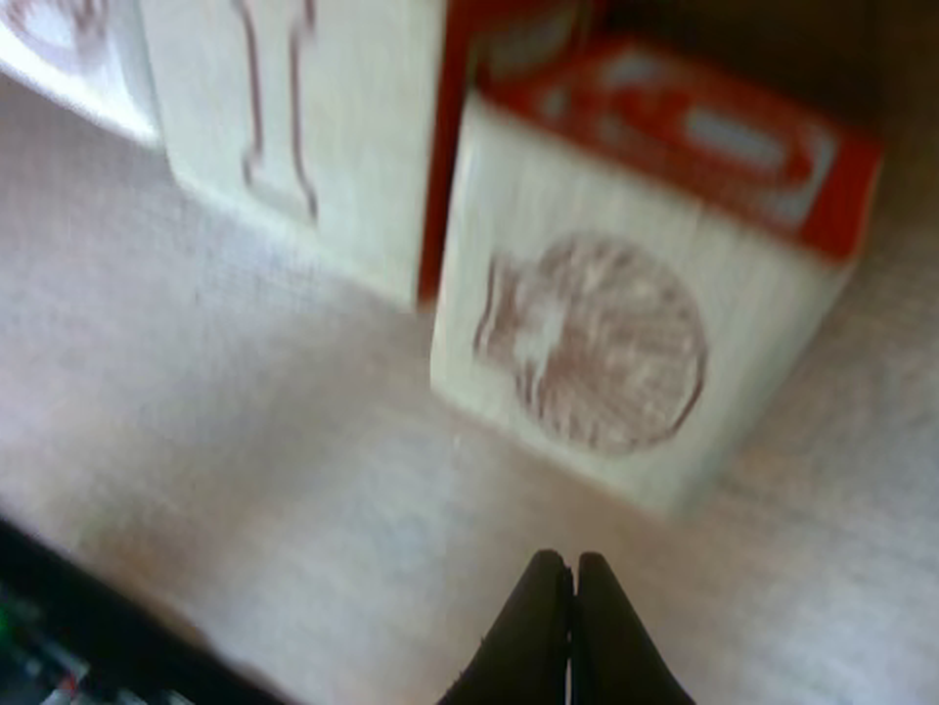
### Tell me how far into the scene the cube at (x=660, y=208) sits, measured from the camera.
About 0.044 m.

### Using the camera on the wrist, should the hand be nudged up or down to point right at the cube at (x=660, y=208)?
In the picture, up.

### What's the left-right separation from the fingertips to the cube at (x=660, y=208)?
About 0.007 m to the right, I think.

